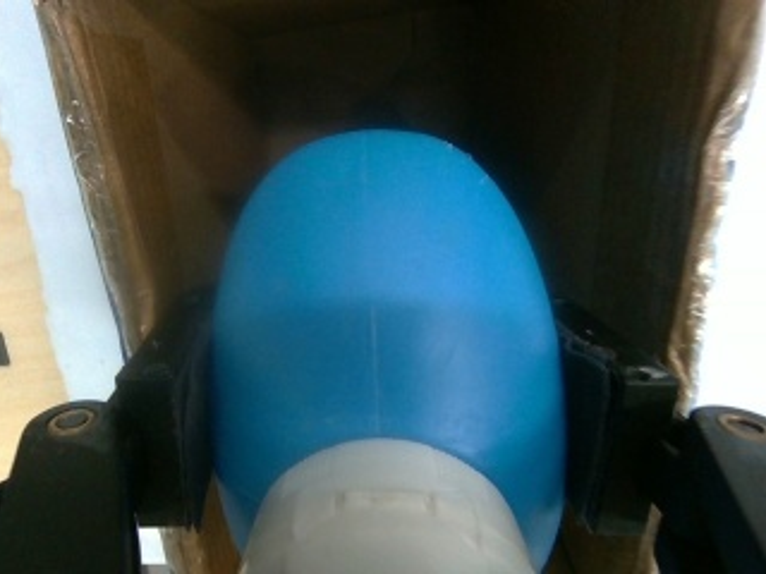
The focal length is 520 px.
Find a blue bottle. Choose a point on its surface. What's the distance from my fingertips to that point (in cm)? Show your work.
Where the fingertips would meet: at (363, 317), depth: about 11.2 cm
Blue bottle: at (384, 331), depth: about 7.1 cm
Ahead = object depth - fingertip depth = 7.1 - 11.2 = -4.1 cm
Right of the fingertips: about -0.1 cm
Down from the fingertips: about 0.0 cm
Total distance = sqrt(ahead^2 + right^2 + down^2) = sqrt((-4.1)^2 + (-0.1)^2 + 0.0^2) = 4.1 cm
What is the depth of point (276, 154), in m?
0.239
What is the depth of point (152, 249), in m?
0.097
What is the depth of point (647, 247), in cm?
9.3
